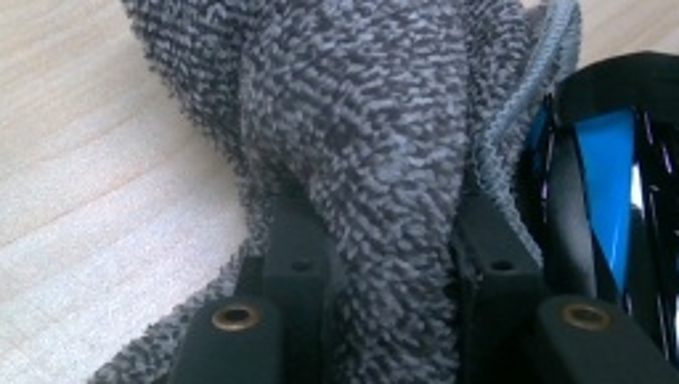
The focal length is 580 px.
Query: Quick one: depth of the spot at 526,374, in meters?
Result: 0.069
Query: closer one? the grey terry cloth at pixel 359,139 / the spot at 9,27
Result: grey terry cloth at pixel 359,139
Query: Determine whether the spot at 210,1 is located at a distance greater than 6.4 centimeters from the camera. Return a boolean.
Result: True
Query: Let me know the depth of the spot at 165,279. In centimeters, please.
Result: 11.4
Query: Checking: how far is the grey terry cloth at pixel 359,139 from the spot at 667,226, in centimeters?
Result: 6.5
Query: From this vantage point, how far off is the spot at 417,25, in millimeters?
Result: 78
